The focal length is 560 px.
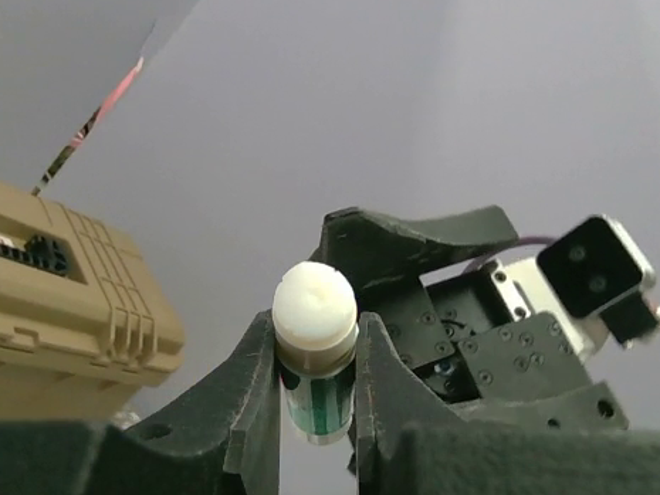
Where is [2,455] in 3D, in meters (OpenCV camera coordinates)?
(-0.020, 0.012, 0.033)

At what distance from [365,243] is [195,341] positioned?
0.718m

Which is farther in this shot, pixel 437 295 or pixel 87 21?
pixel 87 21

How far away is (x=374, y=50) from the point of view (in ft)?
2.631

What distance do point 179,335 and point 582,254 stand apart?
0.485 metres

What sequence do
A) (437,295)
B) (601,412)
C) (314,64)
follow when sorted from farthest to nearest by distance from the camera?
1. (314,64)
2. (437,295)
3. (601,412)

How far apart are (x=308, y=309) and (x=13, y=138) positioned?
32.89 inches

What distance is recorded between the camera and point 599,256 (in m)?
0.267

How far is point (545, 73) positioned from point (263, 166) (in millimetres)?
422

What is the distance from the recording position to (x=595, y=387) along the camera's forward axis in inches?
8.81

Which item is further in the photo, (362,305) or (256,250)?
(256,250)

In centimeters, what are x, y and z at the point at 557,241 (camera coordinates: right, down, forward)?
(11.7, -0.3, 28.2)

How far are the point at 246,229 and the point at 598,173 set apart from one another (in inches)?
19.98

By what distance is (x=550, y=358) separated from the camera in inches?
9.58

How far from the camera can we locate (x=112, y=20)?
77.6 cm

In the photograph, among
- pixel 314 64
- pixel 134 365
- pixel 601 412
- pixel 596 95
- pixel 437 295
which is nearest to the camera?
pixel 601 412

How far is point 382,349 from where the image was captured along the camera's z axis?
0.374ft

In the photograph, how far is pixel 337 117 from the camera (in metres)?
0.816

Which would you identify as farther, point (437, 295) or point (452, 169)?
point (452, 169)

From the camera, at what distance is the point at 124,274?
0.652m

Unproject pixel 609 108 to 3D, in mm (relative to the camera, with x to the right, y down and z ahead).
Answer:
(376, -187, 735)

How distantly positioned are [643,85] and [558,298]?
0.589 meters

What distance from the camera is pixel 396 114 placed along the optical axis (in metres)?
0.797
